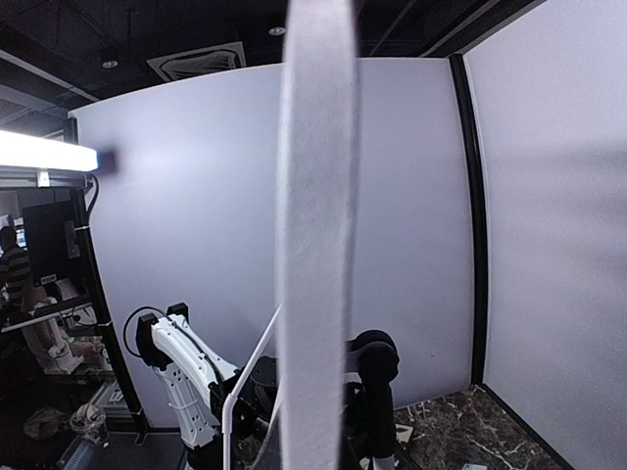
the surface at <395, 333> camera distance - 847 mm
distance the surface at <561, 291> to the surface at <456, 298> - 335 mm
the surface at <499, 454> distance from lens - 556 mm
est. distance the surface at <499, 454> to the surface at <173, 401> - 712 mm
